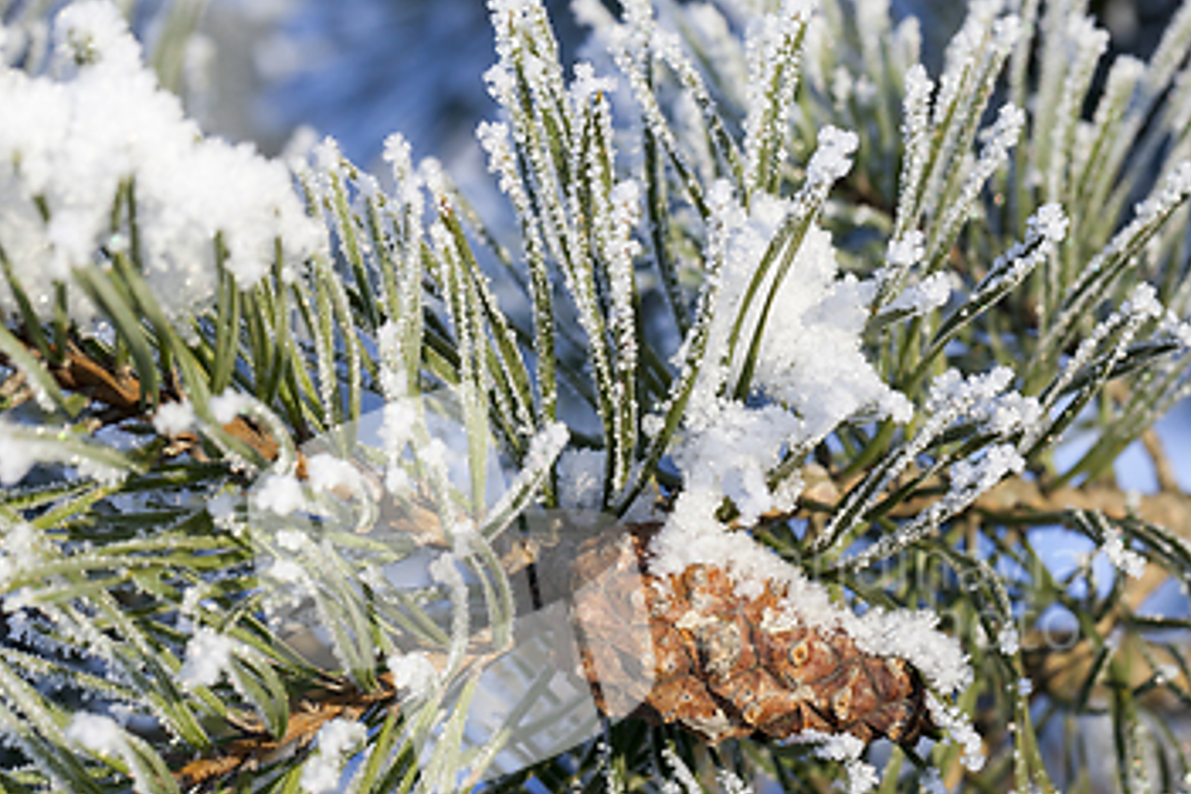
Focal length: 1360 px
Tell me how wide the brown pine cone is. -> Approximately 0.019m
Estimate the distance between the camera and the brown pine cone. -> Approximately 0.155m
I need the length of the brown pine cone. -> Approximately 0.043m
